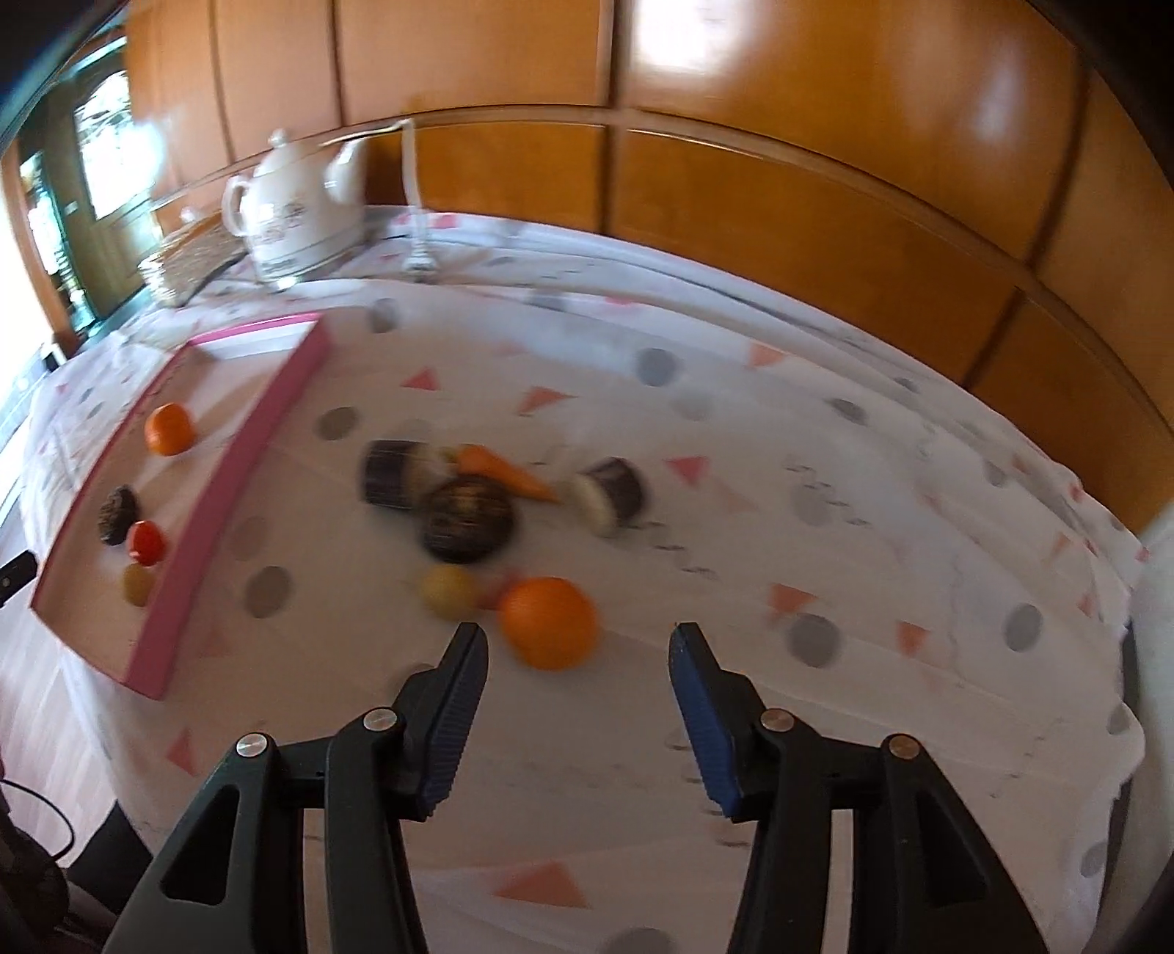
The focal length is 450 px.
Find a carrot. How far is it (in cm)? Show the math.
Position in the image: (470, 459)
Endpoints: (450, 452), (551, 489)
Size in the image = √((551 − 450)² + (489 − 452)²) = 108 px
True size ≈ 5.7 cm
Depth = focal length × true size / size in the image = 450 × 5.7 / 108 = 23.8 cm
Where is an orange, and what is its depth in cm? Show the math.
Position in the image: (548, 617)
Endpoints: (500, 623), (596, 623)
Size in the image = 596 − 500 = 96 px
True size ≈ 3.9 cm
Depth = focal length × true size / size in the image = 450 × 3.9 / 96 = 18.3 cm
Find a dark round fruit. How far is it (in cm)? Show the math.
Position in the image: (467, 511)
Endpoints: (423, 519), (515, 519)
Size in the image = 515 − 423 = 92 px
True size ≈ 4.4 cm
Depth = focal length × true size / size in the image = 450 × 4.4 / 92 = 21.5 cm
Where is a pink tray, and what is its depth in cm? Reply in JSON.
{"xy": [238, 379], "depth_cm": 29.2}
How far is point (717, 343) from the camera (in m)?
0.287
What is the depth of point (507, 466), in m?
0.234
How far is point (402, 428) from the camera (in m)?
0.263
